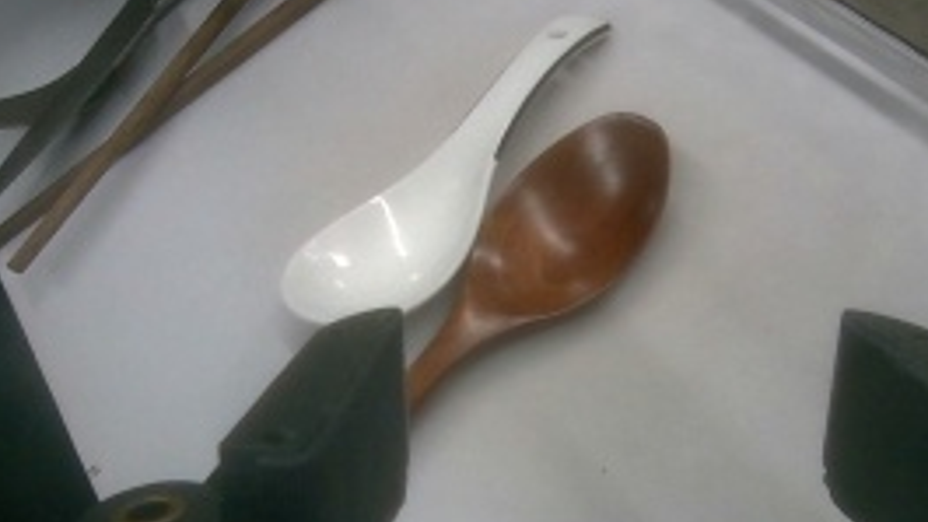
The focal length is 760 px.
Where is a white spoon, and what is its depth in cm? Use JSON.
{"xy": [386, 253], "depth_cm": 19.8}
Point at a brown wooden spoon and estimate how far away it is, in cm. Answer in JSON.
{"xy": [572, 215], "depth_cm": 19.0}
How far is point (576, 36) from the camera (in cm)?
22.9
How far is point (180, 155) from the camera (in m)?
0.241
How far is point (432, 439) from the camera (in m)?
0.186
